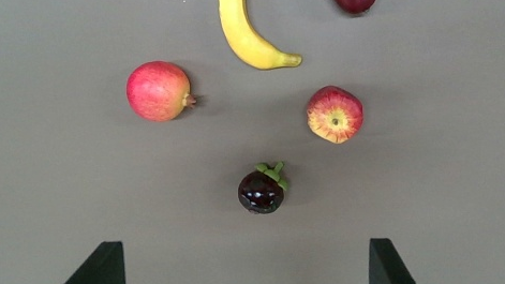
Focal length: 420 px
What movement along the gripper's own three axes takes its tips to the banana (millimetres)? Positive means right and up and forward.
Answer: (-24, +90, +378)
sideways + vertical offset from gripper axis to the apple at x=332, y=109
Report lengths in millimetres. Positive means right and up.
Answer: (+79, +11)
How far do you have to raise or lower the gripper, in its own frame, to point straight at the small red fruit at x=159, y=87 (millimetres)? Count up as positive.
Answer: +38
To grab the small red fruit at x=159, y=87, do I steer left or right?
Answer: left
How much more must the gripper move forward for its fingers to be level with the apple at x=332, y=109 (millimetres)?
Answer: 344
